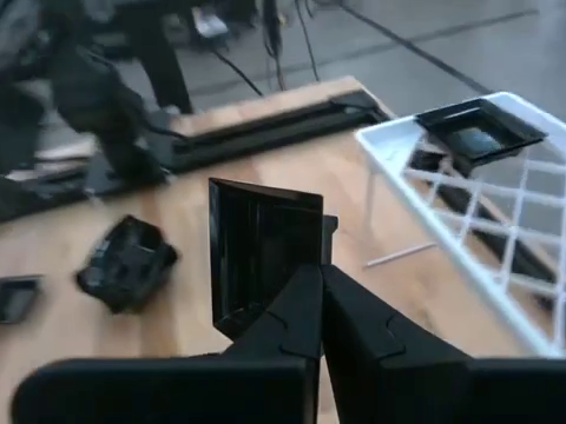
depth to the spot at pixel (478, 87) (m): 2.45
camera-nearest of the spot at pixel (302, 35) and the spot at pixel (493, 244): spot at pixel (493, 244)
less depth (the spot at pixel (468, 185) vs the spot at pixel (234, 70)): spot at pixel (468, 185)
